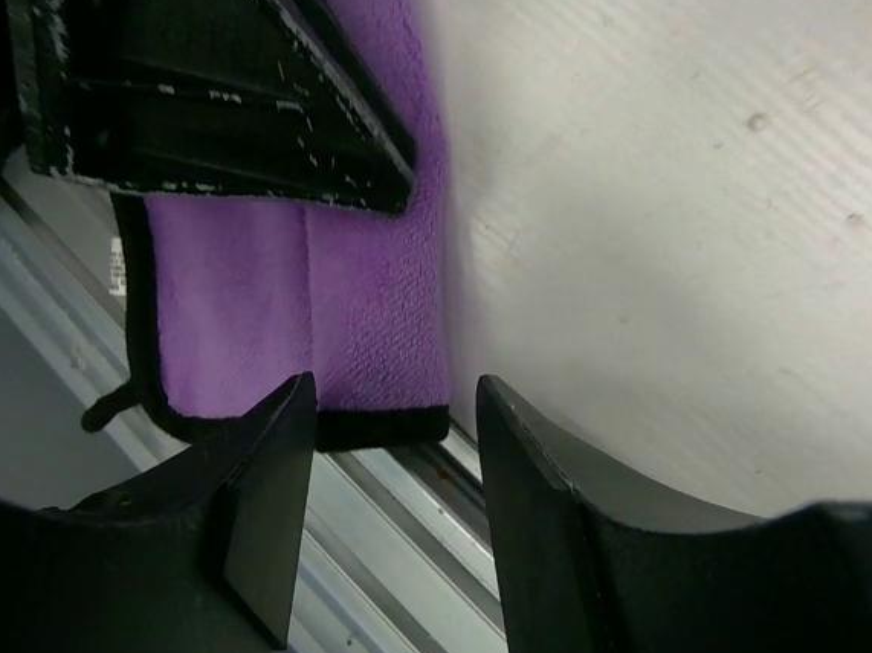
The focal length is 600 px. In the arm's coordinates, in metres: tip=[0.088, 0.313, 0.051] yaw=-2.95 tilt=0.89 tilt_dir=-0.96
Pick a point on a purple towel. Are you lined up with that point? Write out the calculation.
Purple towel: at (274, 289)
Where the gripper would land if lowered straight down: (437, 373)
Error right in the image ≈ -0.051 m
Error up in the image ≈ 0.023 m
Image right, in the arm's axes = (cos(yaw), sin(yaw)) = (cos(-2.95), sin(-2.95)) = (-0.982, -0.190)
Image up, in the arm's axes = (-sin(yaw), cos(yaw)) = (0.190, -0.982)
Move = error right · image right + error up · image up = -0.051 · (-0.982, -0.190) + 0.023 · (0.190, -0.982) = (0.054, -0.013) m
Goal = tip + move = (0.088, 0.313) + (0.054, -0.013) = (0.142, 0.300) m
Length of the move = √(0.054² + (-0.013)²) = 0.056 m
Lined up (within 0.02 m)? 0.056 ≥ 0.02, so no
